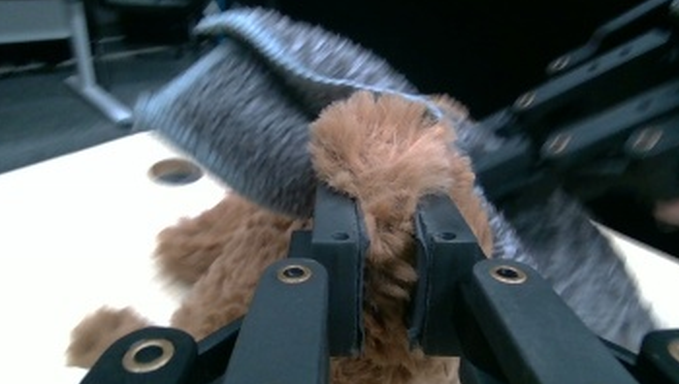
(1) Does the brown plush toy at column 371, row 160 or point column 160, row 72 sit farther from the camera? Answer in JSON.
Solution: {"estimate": "point column 160, row 72"}
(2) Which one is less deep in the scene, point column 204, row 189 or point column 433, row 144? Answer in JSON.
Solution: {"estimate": "point column 433, row 144"}
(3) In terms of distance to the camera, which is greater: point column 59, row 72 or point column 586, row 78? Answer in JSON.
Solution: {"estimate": "point column 59, row 72"}
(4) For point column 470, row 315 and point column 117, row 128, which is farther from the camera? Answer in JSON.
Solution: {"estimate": "point column 117, row 128"}
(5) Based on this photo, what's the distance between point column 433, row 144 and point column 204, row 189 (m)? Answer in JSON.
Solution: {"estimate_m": 0.318}
